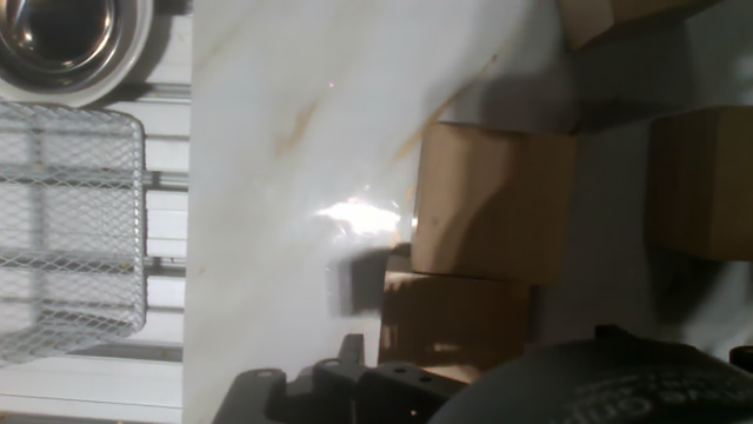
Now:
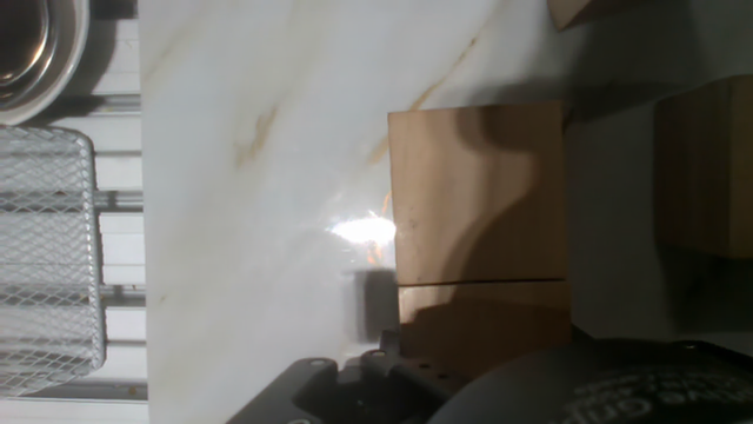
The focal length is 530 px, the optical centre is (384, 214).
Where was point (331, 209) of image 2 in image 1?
[357, 199]
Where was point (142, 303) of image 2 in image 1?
[181, 274]
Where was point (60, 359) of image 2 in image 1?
[108, 321]
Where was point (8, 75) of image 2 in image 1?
[68, 62]
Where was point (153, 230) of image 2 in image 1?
[197, 209]
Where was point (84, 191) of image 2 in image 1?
[135, 170]
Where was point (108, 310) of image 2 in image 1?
[150, 279]
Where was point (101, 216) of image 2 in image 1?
[148, 193]
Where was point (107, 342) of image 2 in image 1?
[148, 307]
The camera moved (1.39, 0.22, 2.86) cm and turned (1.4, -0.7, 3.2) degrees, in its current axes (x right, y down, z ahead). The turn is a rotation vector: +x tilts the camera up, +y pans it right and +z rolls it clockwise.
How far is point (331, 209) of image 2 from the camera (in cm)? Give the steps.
Same point in image 1: (357, 199)
Lens distortion: small
Corrected for the turn = (357, 199) rotated by (-1.4, 0.7, -3.2) degrees = (363, 213)
Disparity in x = 363 - 331 = 32 px
Pixels from centre = 363 - 384 = -21 px
Depth = (focal length * move right - pixels from centre * move ahead) / disparity = (530 * 1.39 - (-21) * 2.86) / 32 = (736.7 - (-60.06)) / 32 = 796.76 / 32 = 24.9 cm
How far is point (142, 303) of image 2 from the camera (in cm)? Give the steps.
Same point in image 1: (181, 274)
Lens distortion: small
Corrected for the turn = (181, 274) rotated by (-1.4, 0.7, -3.2) degrees = (192, 298)
Disparity in x = 192 - 142 = 50 px
Pixels from centre = 192 - 384 = -192 px
Depth = (focal length * move right - pixels from centre * move ahead) / disparity = (530 * 1.39 - (-192) * 2.86) / 50 = (736.7 - (-549.12)) / 50 = 1285.82 / 50 = 25.7 cm
